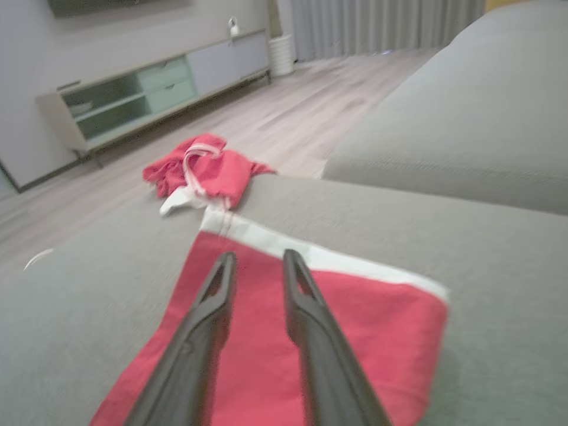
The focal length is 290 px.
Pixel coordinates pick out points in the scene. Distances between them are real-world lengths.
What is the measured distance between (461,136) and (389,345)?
0.46 metres

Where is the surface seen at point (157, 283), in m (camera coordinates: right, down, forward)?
(-0.130, 0.072, 0.283)

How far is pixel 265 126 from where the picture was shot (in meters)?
1.96

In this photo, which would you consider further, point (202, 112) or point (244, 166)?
point (202, 112)

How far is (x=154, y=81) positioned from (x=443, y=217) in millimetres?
2320

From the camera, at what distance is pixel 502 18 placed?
1.48 m

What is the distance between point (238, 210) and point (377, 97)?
195.9cm

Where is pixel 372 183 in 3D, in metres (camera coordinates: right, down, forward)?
(0.155, -0.051, 0.538)

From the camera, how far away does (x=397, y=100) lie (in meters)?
0.71

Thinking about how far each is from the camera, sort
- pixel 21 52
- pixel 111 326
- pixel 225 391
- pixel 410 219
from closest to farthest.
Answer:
pixel 225 391 → pixel 111 326 → pixel 410 219 → pixel 21 52

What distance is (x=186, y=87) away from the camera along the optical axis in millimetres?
2318

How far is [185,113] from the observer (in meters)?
2.78

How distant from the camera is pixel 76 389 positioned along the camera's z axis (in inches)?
7.98

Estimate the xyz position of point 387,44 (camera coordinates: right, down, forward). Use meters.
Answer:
(1.117, -1.841, 3.419)

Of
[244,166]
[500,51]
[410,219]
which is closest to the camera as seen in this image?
[410,219]

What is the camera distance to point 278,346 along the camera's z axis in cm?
16.4

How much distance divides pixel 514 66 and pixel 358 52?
328.2cm

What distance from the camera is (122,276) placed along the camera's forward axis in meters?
0.31

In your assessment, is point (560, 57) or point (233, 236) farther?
point (560, 57)

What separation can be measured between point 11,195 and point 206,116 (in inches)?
60.95

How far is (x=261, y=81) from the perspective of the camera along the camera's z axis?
11.034ft

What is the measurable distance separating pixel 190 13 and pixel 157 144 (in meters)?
1.37

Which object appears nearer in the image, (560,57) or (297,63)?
(560,57)
